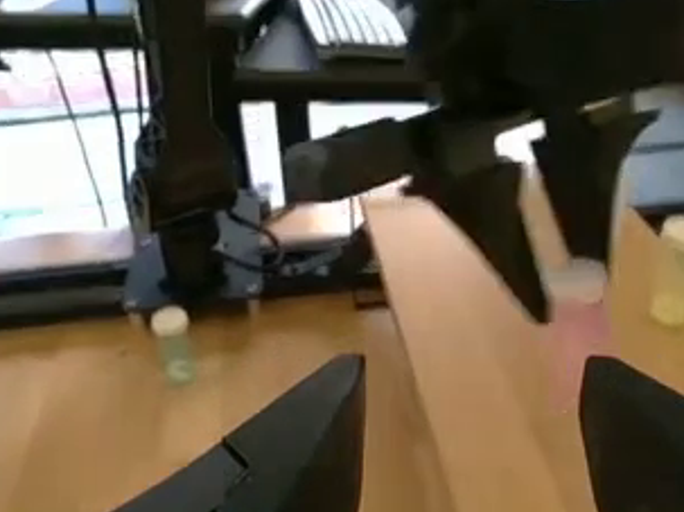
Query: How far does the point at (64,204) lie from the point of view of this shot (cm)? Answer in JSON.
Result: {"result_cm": 260.8}
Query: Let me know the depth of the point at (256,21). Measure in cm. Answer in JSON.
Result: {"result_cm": 113.2}
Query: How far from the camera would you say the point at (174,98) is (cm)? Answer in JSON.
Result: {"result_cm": 57.6}
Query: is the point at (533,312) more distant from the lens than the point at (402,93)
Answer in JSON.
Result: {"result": false}
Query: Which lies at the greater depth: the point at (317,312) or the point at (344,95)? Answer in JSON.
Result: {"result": "point at (344,95)"}
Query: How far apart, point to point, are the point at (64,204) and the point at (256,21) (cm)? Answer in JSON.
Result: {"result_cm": 169.8}
